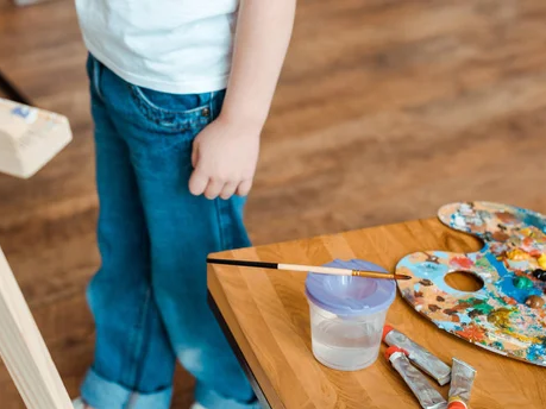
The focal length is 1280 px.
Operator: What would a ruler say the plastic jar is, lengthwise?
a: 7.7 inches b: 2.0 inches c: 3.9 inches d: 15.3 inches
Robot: c
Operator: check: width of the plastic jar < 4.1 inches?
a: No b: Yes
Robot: b
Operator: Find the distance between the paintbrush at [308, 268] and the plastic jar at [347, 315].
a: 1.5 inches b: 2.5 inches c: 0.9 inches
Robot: b
